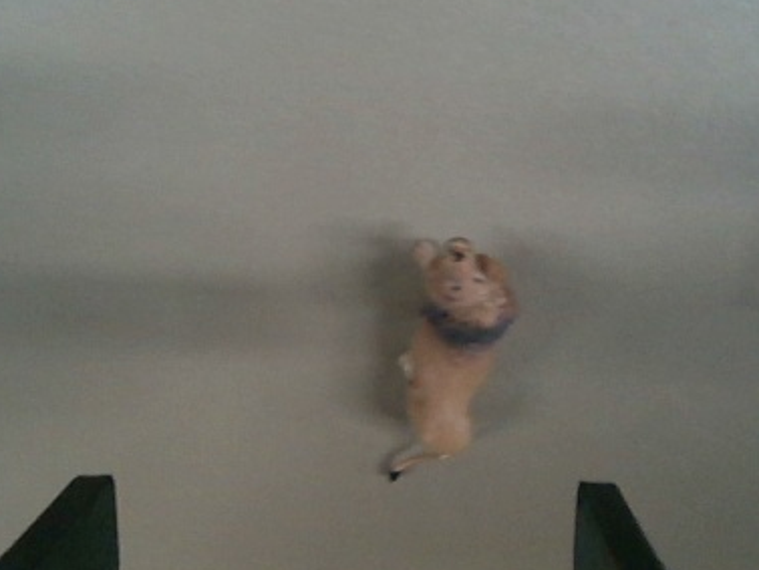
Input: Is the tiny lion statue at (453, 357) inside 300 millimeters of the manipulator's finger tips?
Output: yes
